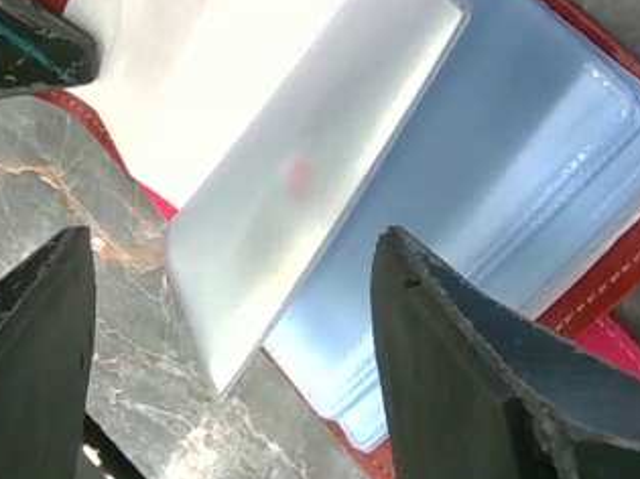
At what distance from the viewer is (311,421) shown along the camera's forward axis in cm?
21.8

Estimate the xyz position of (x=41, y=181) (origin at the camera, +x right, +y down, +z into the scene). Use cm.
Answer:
(-8.1, -1.7, 24.8)

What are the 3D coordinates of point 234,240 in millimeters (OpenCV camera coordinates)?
(-18, 0, 181)

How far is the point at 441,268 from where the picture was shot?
12.5cm

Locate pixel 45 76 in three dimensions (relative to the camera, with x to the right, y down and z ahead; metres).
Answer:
(-0.070, -0.041, 0.216)

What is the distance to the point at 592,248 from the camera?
0.533 feet

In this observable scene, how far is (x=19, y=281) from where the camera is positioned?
0.376 ft

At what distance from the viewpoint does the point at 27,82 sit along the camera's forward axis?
0.215 metres

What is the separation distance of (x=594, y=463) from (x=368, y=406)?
0.124 meters

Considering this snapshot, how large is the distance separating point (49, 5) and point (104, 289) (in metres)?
0.079

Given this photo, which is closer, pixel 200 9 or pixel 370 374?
pixel 370 374

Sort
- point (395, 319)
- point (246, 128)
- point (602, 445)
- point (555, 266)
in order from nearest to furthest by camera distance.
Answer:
point (602, 445) → point (395, 319) → point (555, 266) → point (246, 128)

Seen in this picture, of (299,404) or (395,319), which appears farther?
(299,404)

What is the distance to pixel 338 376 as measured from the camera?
0.180 meters

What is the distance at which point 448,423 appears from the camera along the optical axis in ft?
0.322

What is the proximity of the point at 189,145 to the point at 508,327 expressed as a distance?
0.127 metres

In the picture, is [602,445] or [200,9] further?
[200,9]

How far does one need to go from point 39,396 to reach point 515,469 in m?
0.058

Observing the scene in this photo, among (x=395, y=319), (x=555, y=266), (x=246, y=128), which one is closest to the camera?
(x=395, y=319)

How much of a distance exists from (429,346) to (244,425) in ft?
0.424

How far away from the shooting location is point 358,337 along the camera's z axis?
17.7 centimetres

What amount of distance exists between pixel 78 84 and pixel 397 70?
0.352ft

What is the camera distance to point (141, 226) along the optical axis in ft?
0.768
